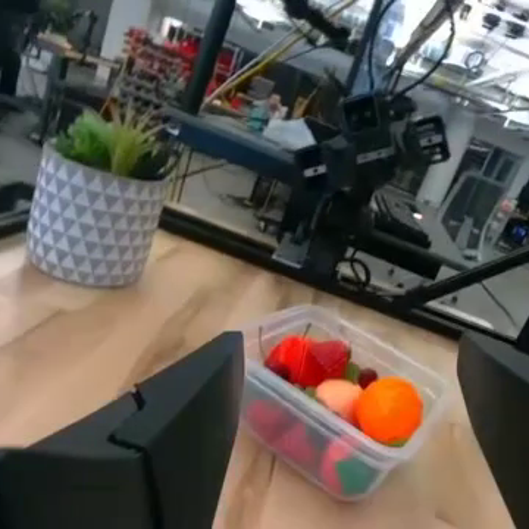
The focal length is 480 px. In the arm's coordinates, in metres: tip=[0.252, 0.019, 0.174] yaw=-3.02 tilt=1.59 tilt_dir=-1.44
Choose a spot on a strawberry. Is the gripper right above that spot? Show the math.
Strawberry: pixel (329, 351)
Going straight down, the gripper lands: below the picture
Offset right in the picture ≈ 0.053 m
Offset up in the picture ≈ 0.247 m
Picture right, in the arm's axes = (cos(yaw), sin(yaw)) = (cos(-3.02), sin(-3.02)) = (-0.993, -0.121)
Picture up, in the arm's axes = (-sin(yaw), cos(yaw)) = (0.121, -0.993)
Move = offset right × picture right + offset up × picture up = 0.053 × (-0.993, -0.121) + 0.247 × (0.121, -0.993) = (-0.023, -0.252) m
Target = tip + move = (0.252, 0.019) + (-0.023, -0.252) = (0.229, -0.233) m
Length of the move = √((-0.023)² + (-0.252)²) = 0.253 m
Lined up (within 0.02 m)? 0.253 ≥ 0.02, so no
